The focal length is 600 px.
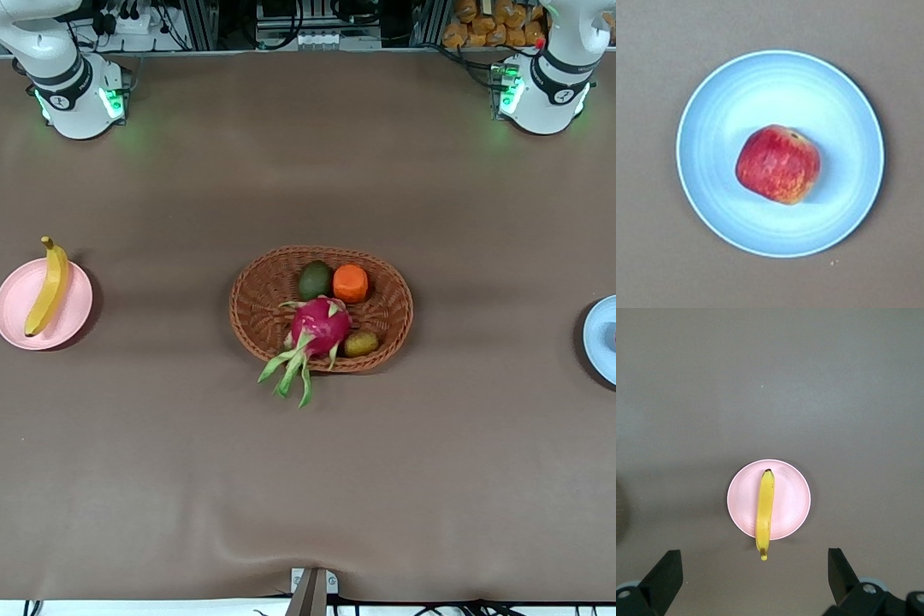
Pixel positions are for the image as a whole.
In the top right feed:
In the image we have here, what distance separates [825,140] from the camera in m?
0.589

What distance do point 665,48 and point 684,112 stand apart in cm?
6.3

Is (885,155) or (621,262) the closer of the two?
(885,155)

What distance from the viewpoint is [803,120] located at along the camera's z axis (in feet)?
1.943

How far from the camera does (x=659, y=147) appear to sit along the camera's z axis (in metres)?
0.634

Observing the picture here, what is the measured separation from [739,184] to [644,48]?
0.522 ft

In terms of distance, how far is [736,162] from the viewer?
1.825ft

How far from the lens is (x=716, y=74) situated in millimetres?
594

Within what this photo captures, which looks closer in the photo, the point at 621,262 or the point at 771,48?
the point at 771,48

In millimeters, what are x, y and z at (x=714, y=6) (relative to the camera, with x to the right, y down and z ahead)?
(-48, -138, 608)

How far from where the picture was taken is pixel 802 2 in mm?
589

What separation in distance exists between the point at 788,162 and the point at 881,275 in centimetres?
16.1

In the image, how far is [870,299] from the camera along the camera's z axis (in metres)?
0.599

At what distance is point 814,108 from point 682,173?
5.61 inches

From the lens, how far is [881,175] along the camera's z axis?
58.5 centimetres

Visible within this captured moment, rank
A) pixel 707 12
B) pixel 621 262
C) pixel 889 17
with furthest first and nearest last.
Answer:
pixel 621 262 > pixel 707 12 > pixel 889 17

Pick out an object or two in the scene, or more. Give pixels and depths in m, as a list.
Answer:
- blue plate (756, 95): 0.599 m
- apple (777, 166): 0.534 m

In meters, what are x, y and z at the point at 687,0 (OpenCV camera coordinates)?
(-0.074, -0.144, 0.614)
